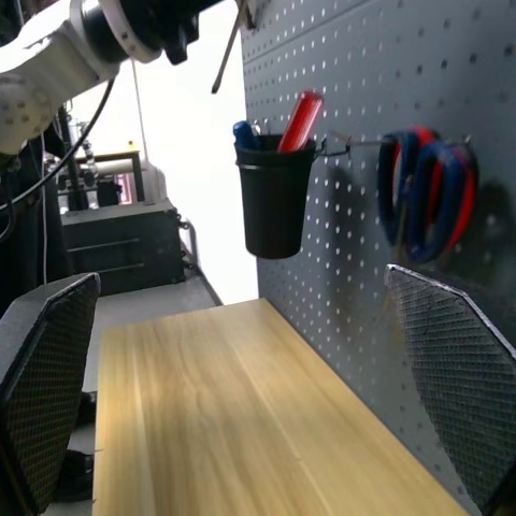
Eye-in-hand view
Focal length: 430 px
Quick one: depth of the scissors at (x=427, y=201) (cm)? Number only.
28.0

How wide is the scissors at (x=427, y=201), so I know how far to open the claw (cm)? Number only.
6.1

